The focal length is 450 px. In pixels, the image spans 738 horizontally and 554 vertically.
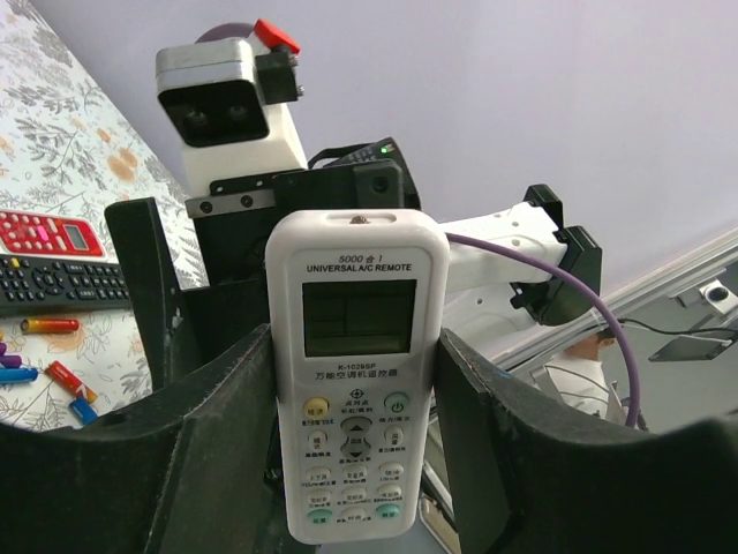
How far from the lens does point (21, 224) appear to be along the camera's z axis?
1.235 feet

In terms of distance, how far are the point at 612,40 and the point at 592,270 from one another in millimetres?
468

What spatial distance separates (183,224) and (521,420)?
0.64 m

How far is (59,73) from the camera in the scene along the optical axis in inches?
22.75

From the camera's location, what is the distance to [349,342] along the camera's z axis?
5.14 inches

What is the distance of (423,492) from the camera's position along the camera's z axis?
866 mm

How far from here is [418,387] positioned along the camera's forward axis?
141mm

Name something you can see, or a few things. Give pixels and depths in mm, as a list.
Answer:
- black remote [58,283]: 369 mm
- red-and-white remote [46,236]: 391 mm

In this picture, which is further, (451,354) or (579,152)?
(579,152)

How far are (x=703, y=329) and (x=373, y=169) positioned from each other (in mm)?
824

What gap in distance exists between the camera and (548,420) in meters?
0.07

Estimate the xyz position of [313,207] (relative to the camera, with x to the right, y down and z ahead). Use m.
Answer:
(-0.023, -0.036, 0.218)

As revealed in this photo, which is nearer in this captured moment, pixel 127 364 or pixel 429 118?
pixel 127 364

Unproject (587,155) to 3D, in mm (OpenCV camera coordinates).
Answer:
(371, -205, 732)

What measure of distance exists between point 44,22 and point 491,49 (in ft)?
2.08

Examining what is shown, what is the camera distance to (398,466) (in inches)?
6.12

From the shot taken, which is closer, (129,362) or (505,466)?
(505,466)

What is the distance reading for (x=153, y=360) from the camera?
188mm
